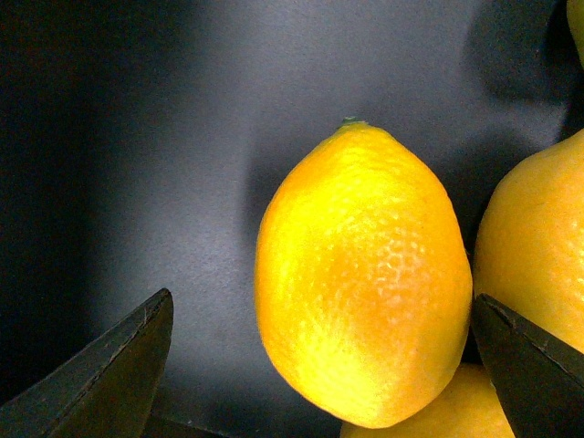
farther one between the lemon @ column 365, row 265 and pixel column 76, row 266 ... Pixel column 76, row 266
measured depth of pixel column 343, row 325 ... 8.3 centimetres
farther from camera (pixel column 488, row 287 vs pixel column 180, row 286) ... Pixel column 180, row 286
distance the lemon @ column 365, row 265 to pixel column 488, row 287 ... 4.8 centimetres
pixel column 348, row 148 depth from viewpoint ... 9.2 centimetres
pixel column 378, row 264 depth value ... 8.1 centimetres
